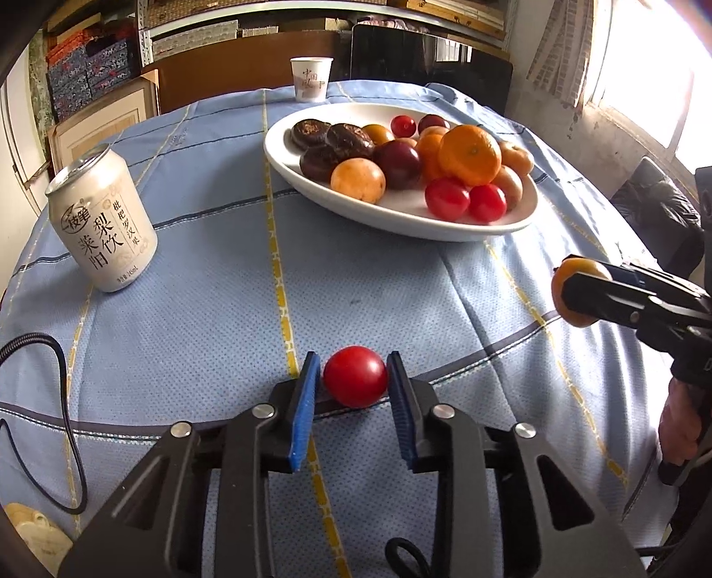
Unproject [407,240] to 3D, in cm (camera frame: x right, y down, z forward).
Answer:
(3.8, -3.6, 18.6)

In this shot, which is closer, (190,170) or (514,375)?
(514,375)

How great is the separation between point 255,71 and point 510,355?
1.313m

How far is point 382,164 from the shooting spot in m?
0.189

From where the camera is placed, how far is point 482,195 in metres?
0.178

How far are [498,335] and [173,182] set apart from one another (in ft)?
1.026

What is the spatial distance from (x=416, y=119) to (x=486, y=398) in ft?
1.063

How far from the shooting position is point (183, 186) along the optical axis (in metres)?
0.214

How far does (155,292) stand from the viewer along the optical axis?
0.474ft

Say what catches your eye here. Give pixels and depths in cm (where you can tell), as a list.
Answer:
- black cable (64, 401)
- red cherry tomato (354, 375): 10.5 cm
- paper cup (311, 79): 34.9 cm
- worktop (200, 311): 14.1 cm
- pale drink can (102, 221)

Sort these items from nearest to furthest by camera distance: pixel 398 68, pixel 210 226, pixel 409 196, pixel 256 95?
pixel 210 226, pixel 409 196, pixel 256 95, pixel 398 68

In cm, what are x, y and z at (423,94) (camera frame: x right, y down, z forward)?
(16.2, -45.3, 49.0)

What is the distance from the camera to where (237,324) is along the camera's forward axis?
0.139 m

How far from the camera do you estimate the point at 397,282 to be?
16.4 centimetres

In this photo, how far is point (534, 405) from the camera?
11.9cm

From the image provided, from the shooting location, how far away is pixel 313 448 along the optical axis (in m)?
0.105

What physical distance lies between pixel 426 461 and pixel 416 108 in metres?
0.529

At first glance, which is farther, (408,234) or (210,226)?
(210,226)
